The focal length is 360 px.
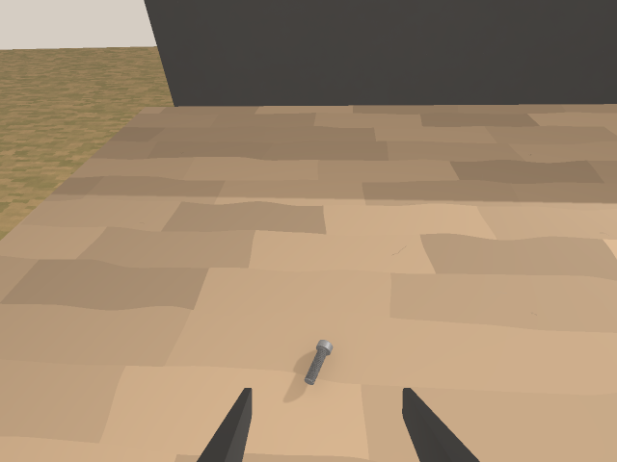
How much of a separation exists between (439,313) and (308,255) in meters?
0.10

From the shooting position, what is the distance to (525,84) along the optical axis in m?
0.58

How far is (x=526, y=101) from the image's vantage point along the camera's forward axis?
594 millimetres

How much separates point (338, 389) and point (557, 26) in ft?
2.01

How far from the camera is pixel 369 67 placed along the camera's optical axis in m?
0.58

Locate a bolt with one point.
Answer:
(318, 360)

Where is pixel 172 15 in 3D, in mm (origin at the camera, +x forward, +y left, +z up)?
(552, 211, 333)

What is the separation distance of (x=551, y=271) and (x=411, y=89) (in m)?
0.43

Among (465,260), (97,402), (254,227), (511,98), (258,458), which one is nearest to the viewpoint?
(258,458)

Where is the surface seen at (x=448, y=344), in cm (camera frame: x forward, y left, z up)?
(21.8, -8.5, -6.9)

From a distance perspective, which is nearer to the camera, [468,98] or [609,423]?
[609,423]

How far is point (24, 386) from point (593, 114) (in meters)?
0.63

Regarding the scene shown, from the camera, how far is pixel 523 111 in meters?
0.47

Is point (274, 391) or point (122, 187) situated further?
point (122, 187)

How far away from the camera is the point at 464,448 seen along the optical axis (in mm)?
111

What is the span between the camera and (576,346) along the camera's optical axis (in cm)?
21.4

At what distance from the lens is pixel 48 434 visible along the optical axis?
18.7 cm

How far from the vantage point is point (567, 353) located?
210 millimetres
